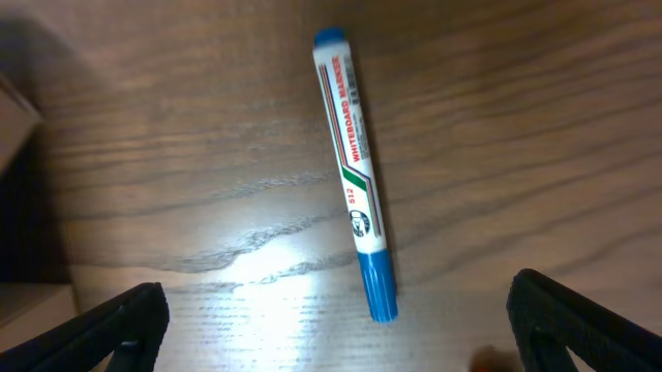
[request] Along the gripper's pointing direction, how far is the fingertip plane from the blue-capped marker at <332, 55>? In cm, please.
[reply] 7.6
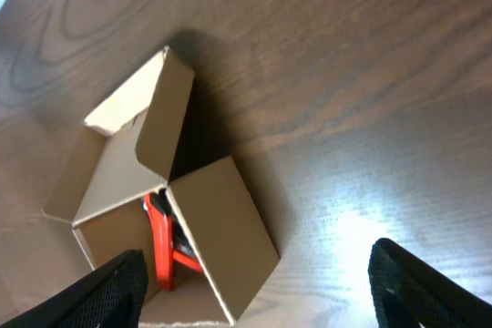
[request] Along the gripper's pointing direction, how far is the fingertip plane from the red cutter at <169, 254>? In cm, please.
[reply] 20.1
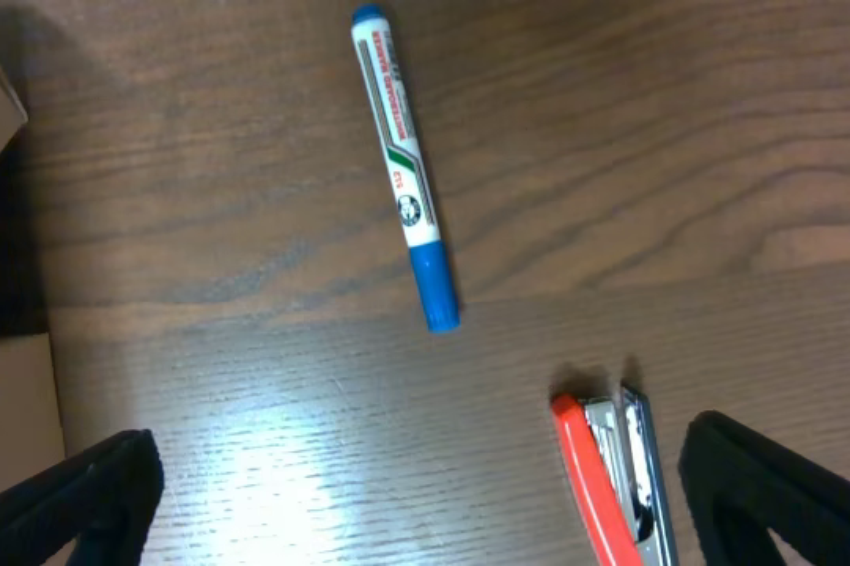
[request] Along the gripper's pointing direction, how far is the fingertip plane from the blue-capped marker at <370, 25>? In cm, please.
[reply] 15.7
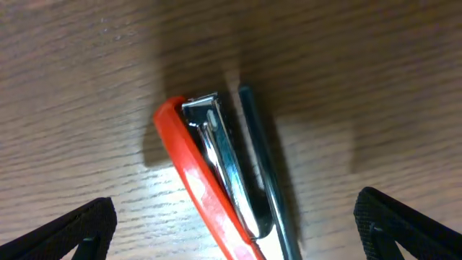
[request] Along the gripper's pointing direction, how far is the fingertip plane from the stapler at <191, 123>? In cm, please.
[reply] 1.1
